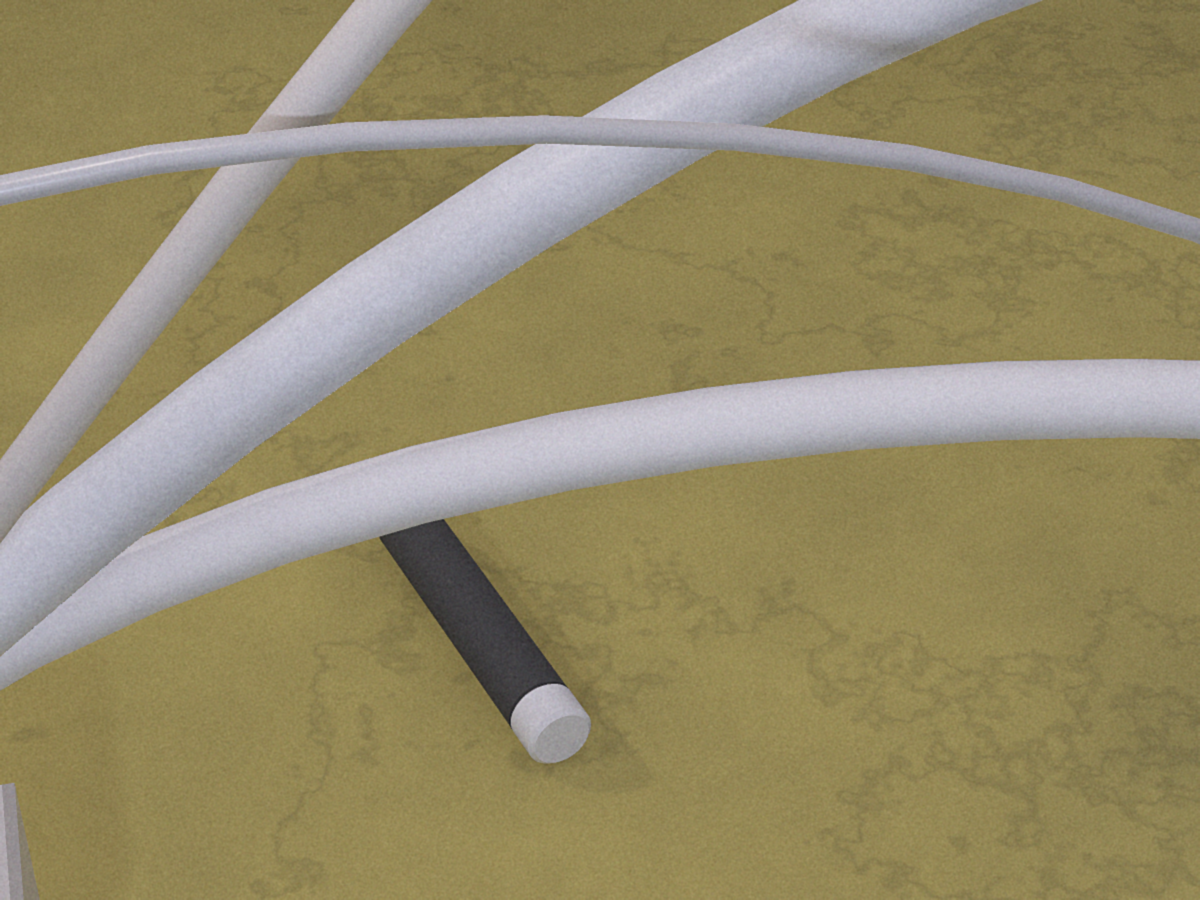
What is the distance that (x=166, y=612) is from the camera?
533 millimetres

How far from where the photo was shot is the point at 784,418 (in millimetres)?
356

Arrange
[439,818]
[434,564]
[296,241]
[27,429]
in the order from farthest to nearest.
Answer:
[296,241], [434,564], [439,818], [27,429]

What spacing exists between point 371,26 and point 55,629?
0.142 m

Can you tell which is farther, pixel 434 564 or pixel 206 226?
pixel 434 564

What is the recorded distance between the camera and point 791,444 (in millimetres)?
358

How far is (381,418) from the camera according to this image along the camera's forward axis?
587mm

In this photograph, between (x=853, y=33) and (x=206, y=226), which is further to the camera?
(x=853, y=33)

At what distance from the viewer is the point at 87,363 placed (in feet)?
0.960

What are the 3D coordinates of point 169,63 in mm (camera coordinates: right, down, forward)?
(-126, -113, 722)

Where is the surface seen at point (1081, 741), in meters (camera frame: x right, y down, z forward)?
(0.098, 0.059, 0.500)

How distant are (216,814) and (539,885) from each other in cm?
6.7

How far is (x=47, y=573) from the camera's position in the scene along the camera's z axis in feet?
1.175

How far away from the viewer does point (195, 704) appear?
1.674 feet

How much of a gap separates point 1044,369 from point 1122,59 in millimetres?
386

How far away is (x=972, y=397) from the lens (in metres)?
0.356

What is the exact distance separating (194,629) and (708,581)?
0.112 m
